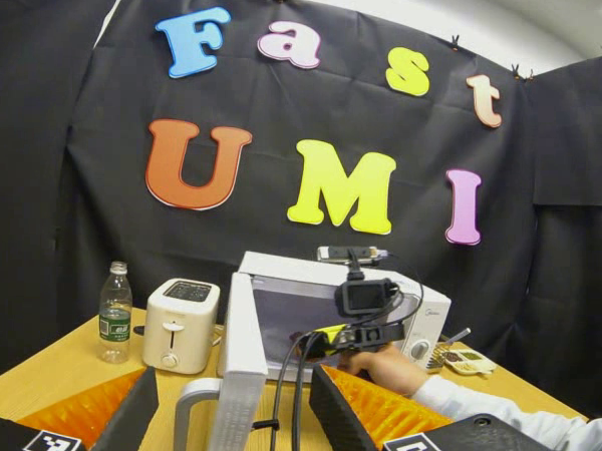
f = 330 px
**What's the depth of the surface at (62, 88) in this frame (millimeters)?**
678 mm

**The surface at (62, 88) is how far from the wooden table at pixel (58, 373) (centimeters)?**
88.1 cm

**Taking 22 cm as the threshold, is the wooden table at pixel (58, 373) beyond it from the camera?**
yes

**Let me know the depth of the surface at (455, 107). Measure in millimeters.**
1042 mm

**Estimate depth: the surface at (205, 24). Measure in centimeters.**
84.6 cm

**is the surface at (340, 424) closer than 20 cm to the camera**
yes

